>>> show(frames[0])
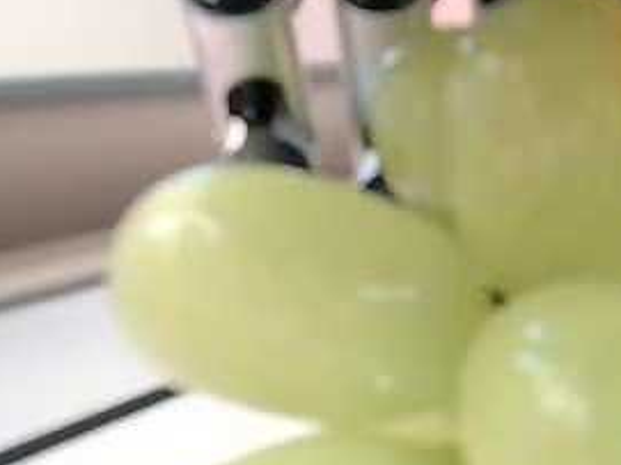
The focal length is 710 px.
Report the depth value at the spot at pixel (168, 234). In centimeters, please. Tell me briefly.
About 9.1 cm from the camera.
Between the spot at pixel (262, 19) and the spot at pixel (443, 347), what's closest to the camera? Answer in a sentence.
Pretty sure it's the spot at pixel (443, 347).
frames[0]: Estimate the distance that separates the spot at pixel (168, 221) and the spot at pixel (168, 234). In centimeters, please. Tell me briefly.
~0.2 cm
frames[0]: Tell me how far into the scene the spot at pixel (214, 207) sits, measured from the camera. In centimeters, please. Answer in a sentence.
It's roughly 9.1 cm from the lens.
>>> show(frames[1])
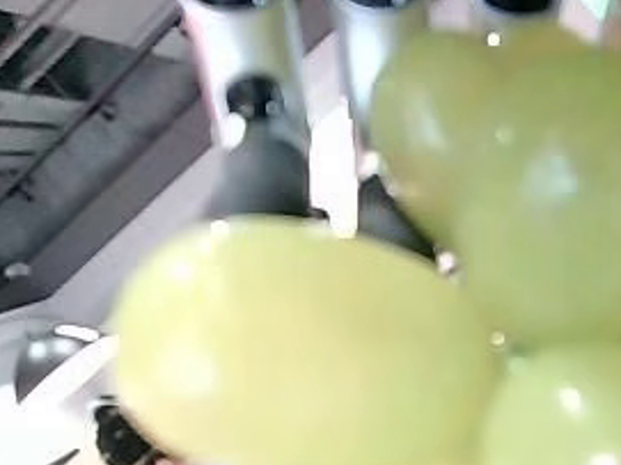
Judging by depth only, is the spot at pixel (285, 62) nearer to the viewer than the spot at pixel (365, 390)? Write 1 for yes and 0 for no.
0
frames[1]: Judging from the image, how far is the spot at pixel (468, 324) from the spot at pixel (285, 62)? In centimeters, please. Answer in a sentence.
I get 6.1 cm.
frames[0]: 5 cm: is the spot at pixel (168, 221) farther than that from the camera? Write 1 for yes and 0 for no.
1
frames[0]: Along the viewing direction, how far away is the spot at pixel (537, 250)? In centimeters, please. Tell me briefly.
Maybe 9.0 cm.
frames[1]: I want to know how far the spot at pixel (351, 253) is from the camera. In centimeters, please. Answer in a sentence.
I'd estimate 8.5 cm.
